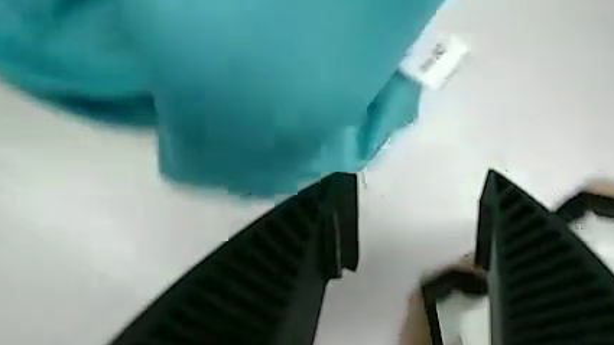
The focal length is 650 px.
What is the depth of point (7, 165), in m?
0.184
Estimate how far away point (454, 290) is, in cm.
23.5
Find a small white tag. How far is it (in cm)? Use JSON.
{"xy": [429, 62], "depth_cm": 18.0}
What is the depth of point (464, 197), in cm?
21.1
